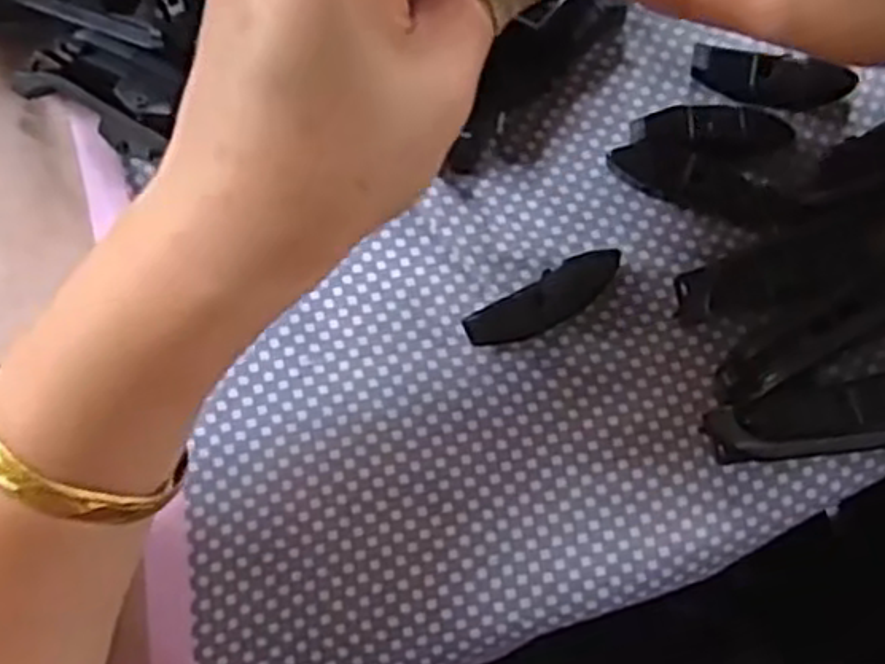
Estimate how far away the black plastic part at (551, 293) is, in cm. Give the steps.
Opposite edges: (471, 345), (621, 257)
Physical span: about 5.4 cm
Span in pixels = sqrt((621 - 471)^2 + (345 - 257)^2) = 174 px
Focal length: about 1010 px
Depth = focal length * physical span / span in pixels = 1010 * 5.4 / 174 = 31.3 cm
